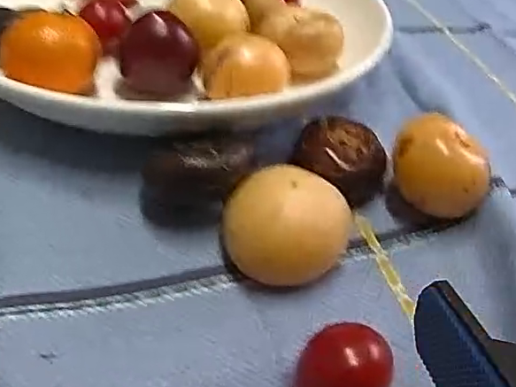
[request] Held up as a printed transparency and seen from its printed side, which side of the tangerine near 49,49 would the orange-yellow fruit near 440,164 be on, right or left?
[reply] Right.
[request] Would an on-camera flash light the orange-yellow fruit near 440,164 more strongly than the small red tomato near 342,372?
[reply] No.
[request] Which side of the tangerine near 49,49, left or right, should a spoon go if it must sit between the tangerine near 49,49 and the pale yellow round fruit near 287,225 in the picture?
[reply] Right.
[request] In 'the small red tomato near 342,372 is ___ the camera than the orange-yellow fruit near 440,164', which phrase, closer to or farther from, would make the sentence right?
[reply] Closer to.
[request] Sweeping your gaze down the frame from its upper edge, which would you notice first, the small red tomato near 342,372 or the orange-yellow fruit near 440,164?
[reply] The orange-yellow fruit.
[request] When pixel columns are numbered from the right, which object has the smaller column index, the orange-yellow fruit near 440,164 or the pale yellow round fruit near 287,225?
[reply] The orange-yellow fruit.
